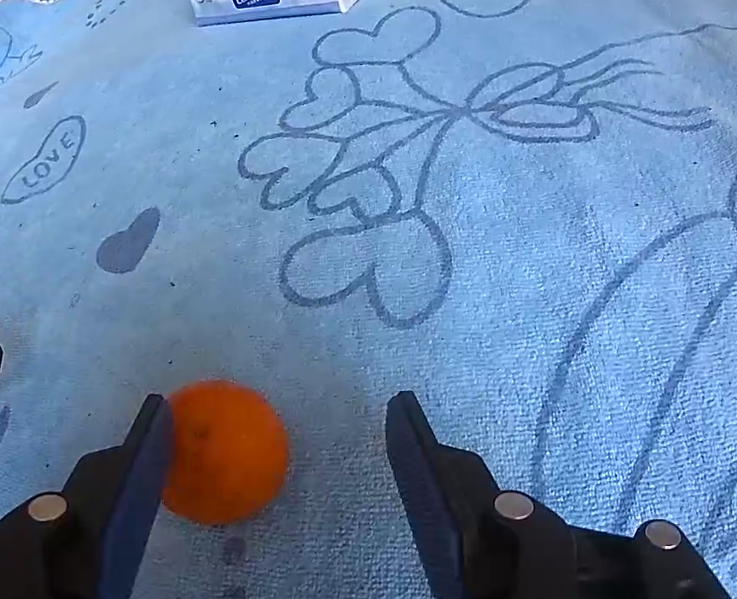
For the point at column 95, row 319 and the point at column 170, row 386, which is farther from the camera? the point at column 95, row 319
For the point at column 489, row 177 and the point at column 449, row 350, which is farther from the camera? the point at column 489, row 177
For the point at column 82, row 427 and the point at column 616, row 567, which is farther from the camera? the point at column 82, row 427
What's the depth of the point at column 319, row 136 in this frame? 23.1 centimetres
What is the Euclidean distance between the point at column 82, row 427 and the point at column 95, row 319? 5.0 centimetres
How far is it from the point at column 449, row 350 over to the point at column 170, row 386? 9.2 centimetres
